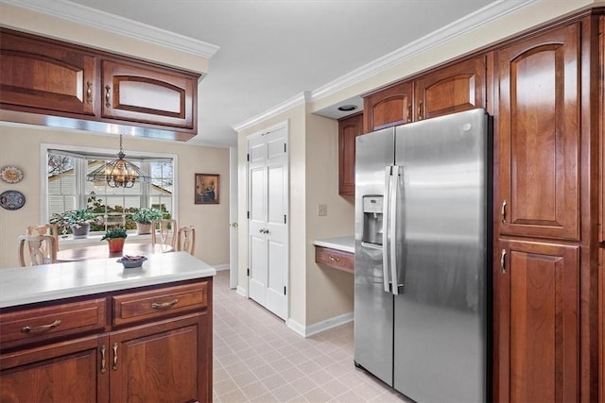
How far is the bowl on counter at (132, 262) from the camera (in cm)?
178.8
